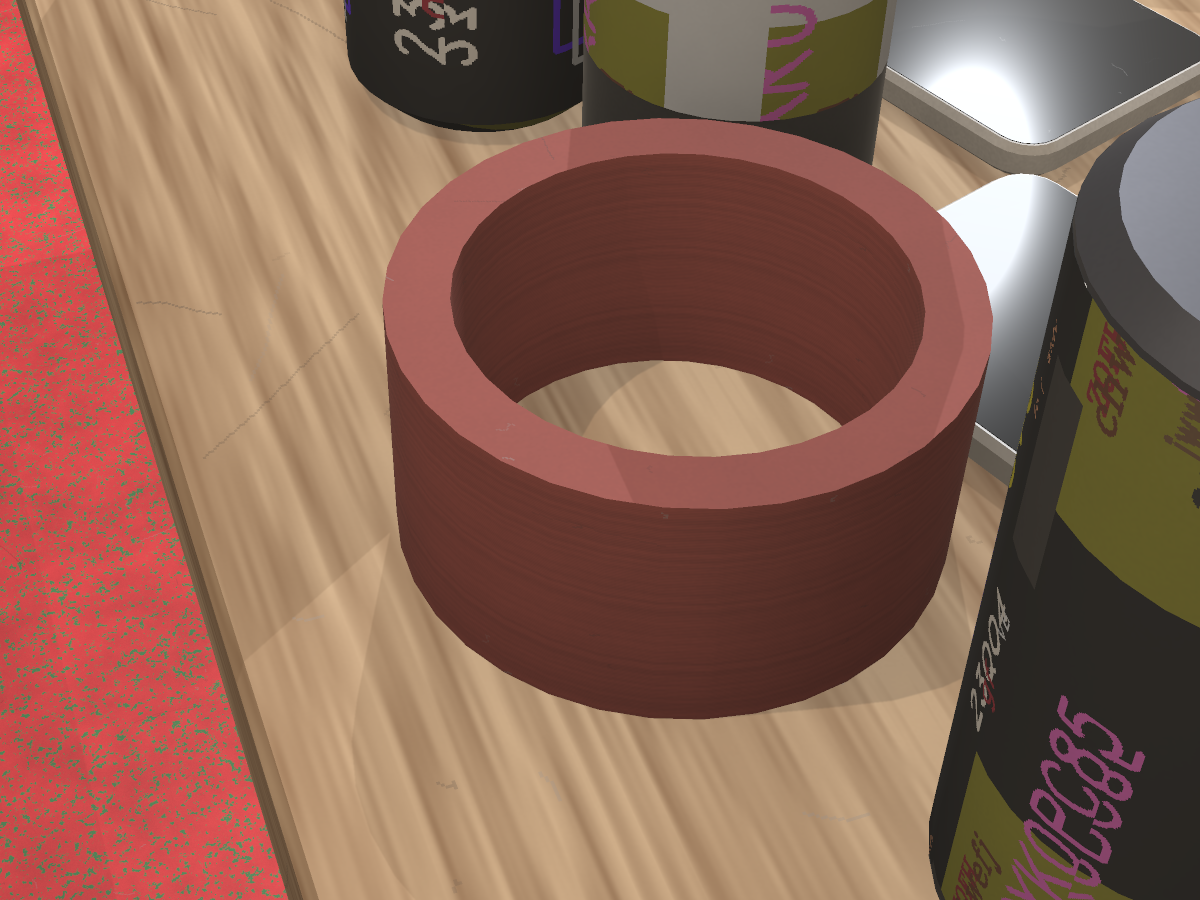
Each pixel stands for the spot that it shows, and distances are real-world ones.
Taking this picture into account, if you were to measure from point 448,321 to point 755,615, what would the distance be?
0.066 metres

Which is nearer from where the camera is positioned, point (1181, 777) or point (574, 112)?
point (1181, 777)

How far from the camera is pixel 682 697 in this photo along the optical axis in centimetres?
31.0

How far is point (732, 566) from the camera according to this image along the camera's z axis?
28.9 centimetres

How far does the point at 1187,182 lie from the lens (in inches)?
8.43

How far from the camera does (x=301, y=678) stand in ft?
1.042

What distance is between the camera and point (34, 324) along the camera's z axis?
5.510 feet

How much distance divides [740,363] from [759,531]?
9.2 centimetres

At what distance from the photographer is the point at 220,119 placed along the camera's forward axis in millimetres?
430

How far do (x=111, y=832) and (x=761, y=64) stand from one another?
1.068 m

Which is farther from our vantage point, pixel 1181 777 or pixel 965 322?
pixel 965 322

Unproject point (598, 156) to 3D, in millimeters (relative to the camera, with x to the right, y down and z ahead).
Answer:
(0, -51, 341)

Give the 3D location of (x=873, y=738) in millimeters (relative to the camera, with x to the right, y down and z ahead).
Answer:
(43, 46, 312)

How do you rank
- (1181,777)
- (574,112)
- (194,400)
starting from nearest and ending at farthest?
(1181,777)
(194,400)
(574,112)

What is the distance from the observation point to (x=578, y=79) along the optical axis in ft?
1.387

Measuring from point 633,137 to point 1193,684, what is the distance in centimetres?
16.3

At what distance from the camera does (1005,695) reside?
0.248 meters

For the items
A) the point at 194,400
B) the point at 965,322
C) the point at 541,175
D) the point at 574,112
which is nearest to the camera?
the point at 965,322

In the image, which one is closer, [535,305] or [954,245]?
[954,245]

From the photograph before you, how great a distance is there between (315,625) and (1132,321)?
0.166 m

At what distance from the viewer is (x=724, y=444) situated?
0.359m

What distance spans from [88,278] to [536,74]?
138.3 centimetres

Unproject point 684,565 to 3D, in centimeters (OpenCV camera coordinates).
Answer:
(1.2, 1.7, 28.9)
